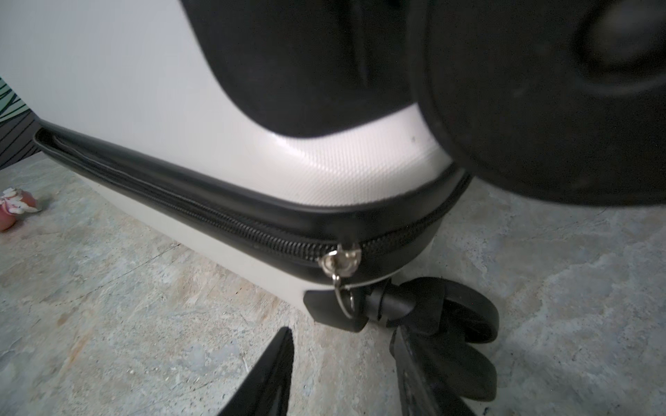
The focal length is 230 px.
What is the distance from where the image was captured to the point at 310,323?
0.610ft

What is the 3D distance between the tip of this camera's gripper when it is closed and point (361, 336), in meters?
0.091

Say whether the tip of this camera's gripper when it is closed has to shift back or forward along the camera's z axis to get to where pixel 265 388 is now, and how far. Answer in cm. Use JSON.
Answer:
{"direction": "back", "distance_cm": 2.8}

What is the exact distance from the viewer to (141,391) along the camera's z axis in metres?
0.172

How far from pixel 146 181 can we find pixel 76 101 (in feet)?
0.159

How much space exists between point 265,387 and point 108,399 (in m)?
0.198

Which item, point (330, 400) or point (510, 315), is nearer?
point (330, 400)

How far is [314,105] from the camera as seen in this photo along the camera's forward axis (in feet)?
0.198

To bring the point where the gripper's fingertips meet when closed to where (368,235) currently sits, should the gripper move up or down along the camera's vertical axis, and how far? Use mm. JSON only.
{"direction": "up", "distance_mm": 41}

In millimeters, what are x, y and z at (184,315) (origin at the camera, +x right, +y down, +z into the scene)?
(-135, 89, 204)

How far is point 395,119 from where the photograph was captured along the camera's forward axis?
0.203 feet

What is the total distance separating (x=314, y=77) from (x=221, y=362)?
0.202 metres

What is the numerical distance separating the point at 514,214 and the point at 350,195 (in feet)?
0.773

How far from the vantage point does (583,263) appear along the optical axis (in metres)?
0.195

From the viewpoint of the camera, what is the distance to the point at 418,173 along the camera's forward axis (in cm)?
6.6

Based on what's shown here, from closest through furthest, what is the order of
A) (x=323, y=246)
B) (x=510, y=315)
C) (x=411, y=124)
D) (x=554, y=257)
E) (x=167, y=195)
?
(x=411, y=124)
(x=323, y=246)
(x=167, y=195)
(x=510, y=315)
(x=554, y=257)

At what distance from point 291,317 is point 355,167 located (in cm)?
16.4

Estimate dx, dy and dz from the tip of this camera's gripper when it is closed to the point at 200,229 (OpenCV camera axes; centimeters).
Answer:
(-6.8, -4.0, 1.9)

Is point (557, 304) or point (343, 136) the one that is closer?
point (343, 136)

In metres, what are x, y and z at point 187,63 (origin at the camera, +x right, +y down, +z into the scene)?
(-0.043, -0.038, 0.067)

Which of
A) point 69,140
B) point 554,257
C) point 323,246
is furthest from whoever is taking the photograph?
point 554,257

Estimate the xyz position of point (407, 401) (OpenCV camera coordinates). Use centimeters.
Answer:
(1.9, 5.1, 6.6)

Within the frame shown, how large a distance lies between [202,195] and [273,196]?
42 mm

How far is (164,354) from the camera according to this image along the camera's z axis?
186 mm

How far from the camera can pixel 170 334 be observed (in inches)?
7.72

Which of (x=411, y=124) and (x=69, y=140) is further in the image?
(x=69, y=140)

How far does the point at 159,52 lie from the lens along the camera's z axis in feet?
0.232
